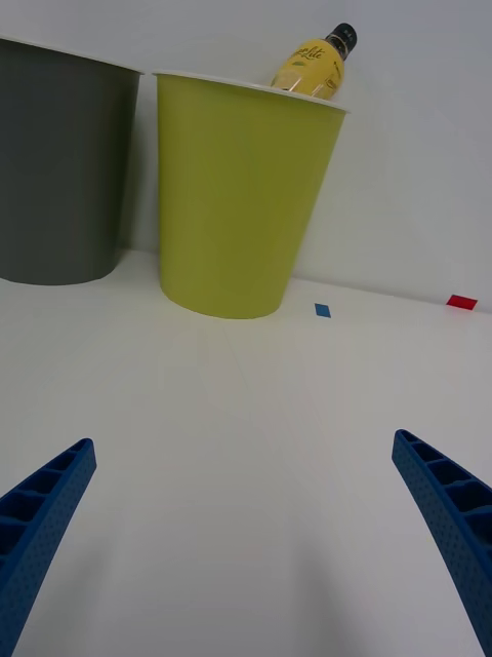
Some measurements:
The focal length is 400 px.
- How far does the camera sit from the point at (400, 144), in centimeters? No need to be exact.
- 52 centimeters
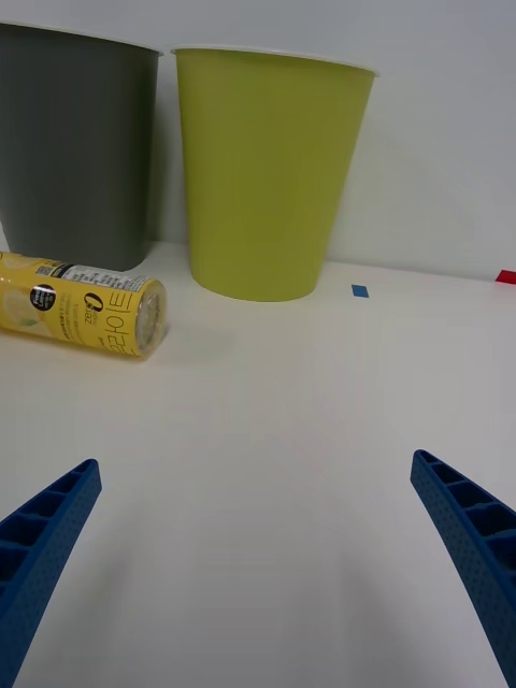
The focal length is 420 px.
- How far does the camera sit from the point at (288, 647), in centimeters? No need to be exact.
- 17 centimeters
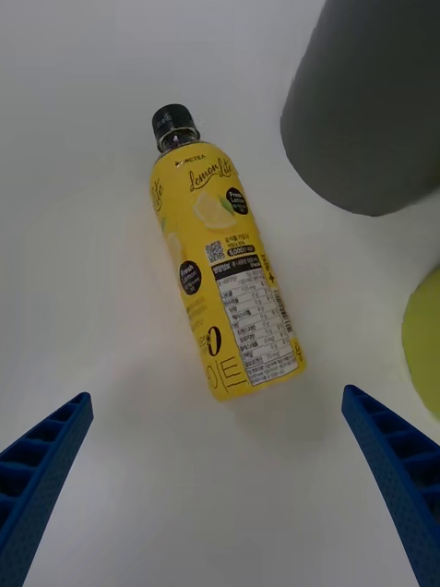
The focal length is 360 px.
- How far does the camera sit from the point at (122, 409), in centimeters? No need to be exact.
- 24 centimeters
